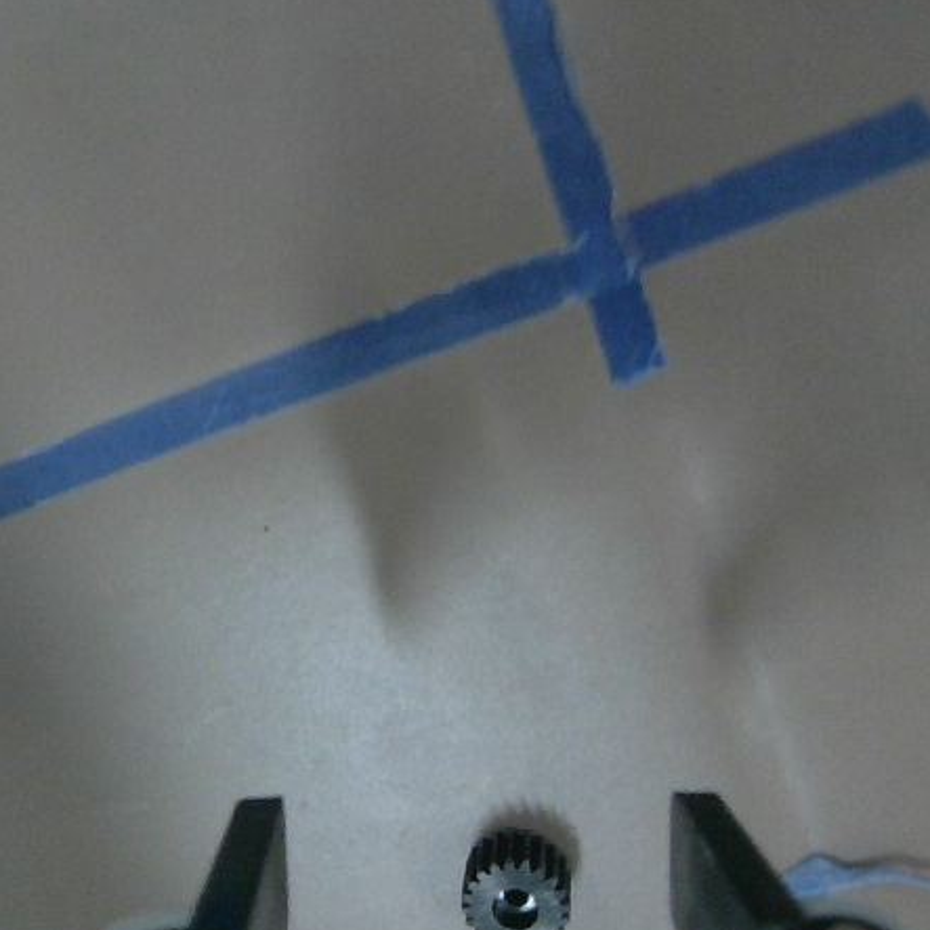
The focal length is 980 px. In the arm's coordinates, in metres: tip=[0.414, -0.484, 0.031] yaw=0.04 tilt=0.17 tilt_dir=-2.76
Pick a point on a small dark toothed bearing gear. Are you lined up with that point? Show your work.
Small dark toothed bearing gear: pixel (517, 878)
Spot straight below the gripper: (491, 747)
Gap right in the image: about 0.005 m
Gap up in the image: about -0.024 m
Image right, in the arm's axes = (cos(yaw), sin(yaw)) = (cos(0.04), sin(0.04)) = (0.999, 0.040)
Image up, in the arm's axes = (-sin(yaw), cos(yaw)) = (-0.040, 0.999)
Move = gap right * image right + gap up * image up = 0.005 * (0.999, 0.040) + (-0.024) * (-0.040, 0.999) = (0.006, -0.024) m
Target = tip + move = (0.414, -0.484) + (0.006, -0.024) = (0.420, -0.508) m
Length of the move = sqrt(0.006^2 + (-0.024)^2) = 0.025 m
Lined up (within 0.02 m)? 0.025 >= 0.02, so no
